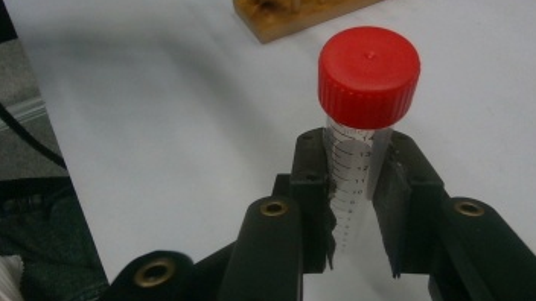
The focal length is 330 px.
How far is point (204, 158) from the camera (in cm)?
24.5
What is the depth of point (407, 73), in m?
0.07
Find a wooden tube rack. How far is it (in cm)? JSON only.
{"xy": [277, 9], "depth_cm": 33.4}
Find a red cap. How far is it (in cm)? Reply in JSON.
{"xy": [370, 64], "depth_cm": 6.6}
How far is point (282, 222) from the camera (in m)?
0.07
